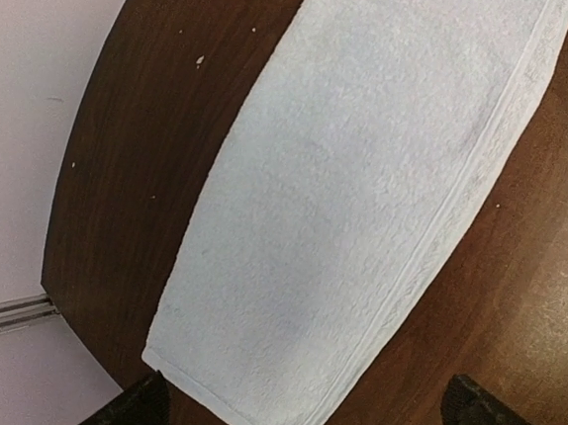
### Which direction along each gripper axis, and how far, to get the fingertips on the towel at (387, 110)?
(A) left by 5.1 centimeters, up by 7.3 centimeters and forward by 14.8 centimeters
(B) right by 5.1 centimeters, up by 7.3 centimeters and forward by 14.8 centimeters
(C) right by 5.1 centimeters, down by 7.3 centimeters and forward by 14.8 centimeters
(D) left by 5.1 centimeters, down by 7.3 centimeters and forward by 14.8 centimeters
B

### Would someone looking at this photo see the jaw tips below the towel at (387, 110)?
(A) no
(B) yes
B

